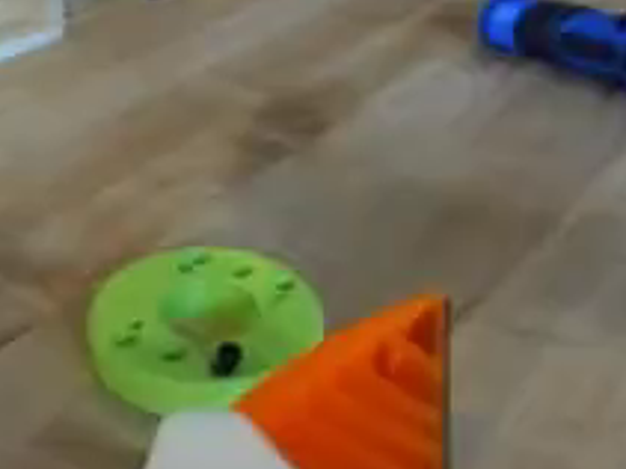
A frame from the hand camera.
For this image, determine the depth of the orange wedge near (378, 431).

About 13.2cm from the camera.

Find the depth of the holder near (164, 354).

Roughly 41.1cm from the viewpoint.

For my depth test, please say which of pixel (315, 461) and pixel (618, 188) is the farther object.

The more distant is pixel (618, 188).

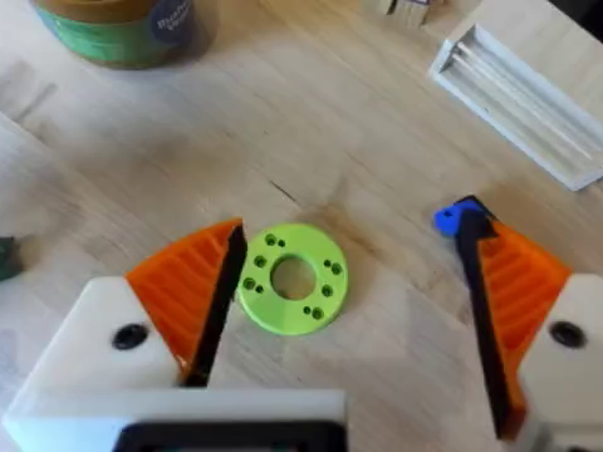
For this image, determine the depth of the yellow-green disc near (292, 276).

About 38.2cm from the camera.

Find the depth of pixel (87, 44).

Roughly 38.7cm from the viewpoint.

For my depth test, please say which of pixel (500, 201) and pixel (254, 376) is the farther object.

The more distant is pixel (500, 201).

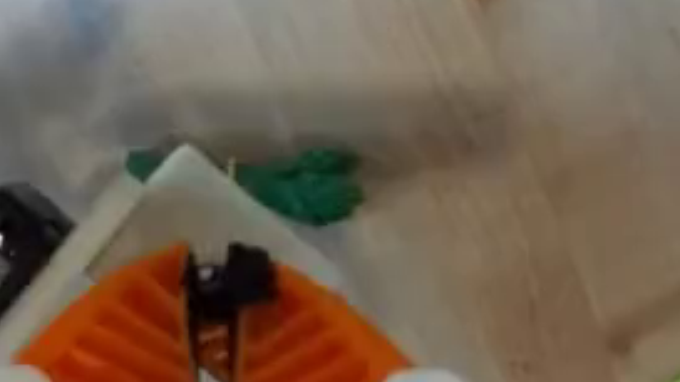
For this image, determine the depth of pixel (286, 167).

About 38.0cm from the camera.

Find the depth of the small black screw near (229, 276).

Roughly 17.8cm from the viewpoint.

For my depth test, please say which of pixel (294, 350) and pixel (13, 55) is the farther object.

The more distant is pixel (13, 55).

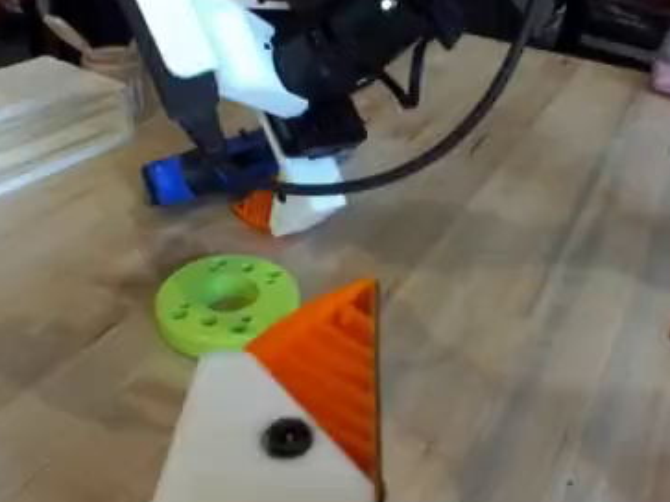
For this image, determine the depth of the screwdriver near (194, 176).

About 53.7cm from the camera.

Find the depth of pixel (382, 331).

Roughly 44.2cm from the viewpoint.

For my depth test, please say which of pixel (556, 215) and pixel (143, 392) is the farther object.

The more distant is pixel (556, 215).

